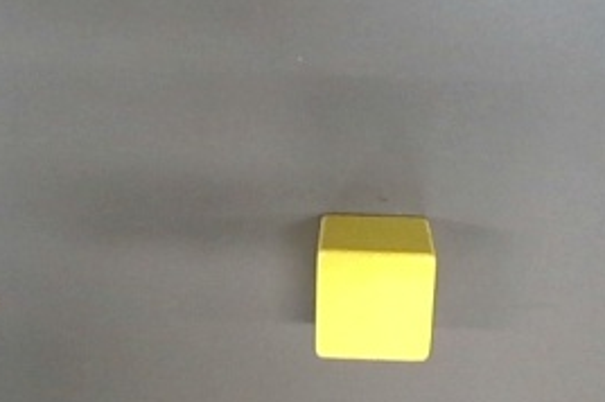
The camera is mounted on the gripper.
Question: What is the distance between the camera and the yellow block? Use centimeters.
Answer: 36.5

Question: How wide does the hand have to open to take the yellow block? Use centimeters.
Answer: 5.1

